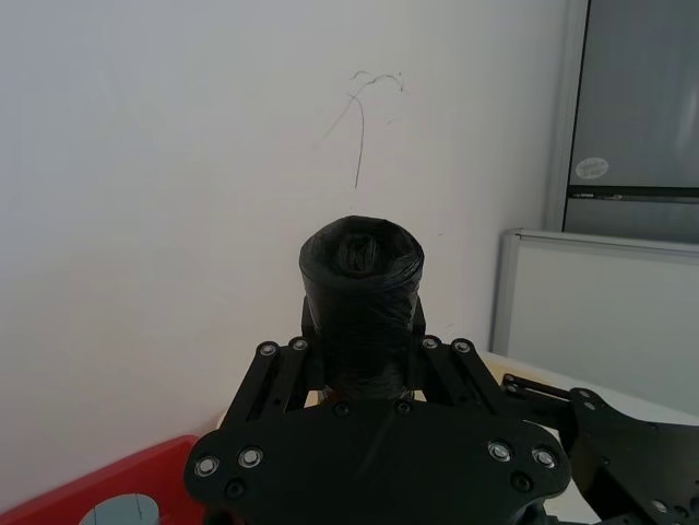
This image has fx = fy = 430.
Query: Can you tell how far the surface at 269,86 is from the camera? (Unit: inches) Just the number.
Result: 16.5
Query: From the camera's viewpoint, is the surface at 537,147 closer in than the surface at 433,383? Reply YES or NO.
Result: NO
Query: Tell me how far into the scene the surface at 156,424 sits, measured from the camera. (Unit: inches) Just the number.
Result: 15.3
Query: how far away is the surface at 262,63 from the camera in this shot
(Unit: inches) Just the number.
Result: 16.1
